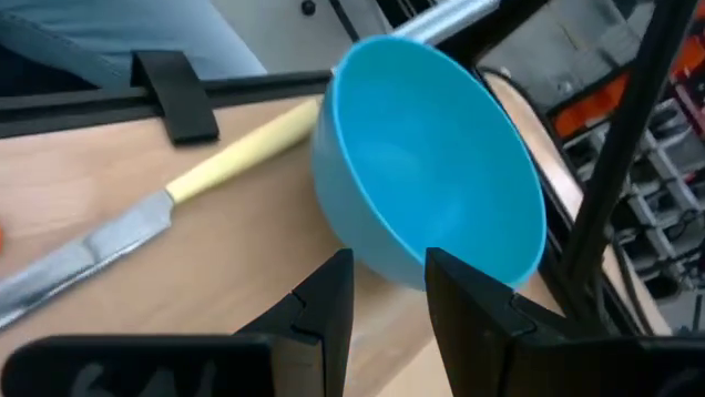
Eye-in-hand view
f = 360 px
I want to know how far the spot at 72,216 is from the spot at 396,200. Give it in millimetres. Somewhere around 176 mm.
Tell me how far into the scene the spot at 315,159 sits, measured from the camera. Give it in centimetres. Roughly 17.4 cm.
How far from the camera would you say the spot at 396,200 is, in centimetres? Somewhere near 24.5 cm.
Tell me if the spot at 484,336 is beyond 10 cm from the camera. Nope.
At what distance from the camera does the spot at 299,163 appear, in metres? It's about 0.224 m away.
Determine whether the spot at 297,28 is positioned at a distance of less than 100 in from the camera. Yep.
